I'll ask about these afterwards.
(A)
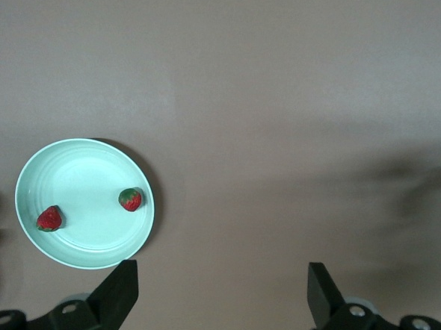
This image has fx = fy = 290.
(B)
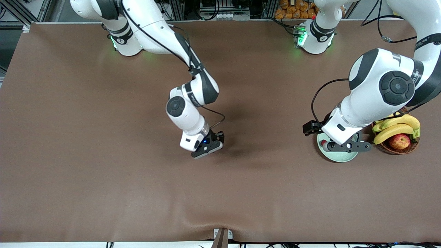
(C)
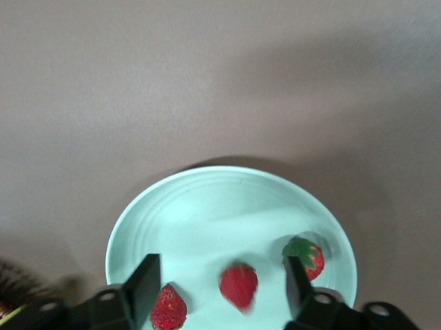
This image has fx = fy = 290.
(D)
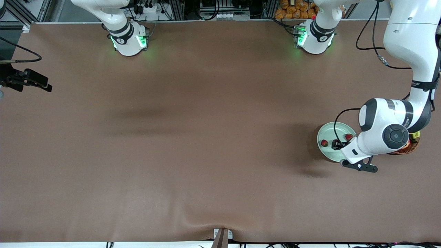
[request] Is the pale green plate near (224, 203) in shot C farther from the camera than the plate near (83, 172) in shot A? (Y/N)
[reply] N
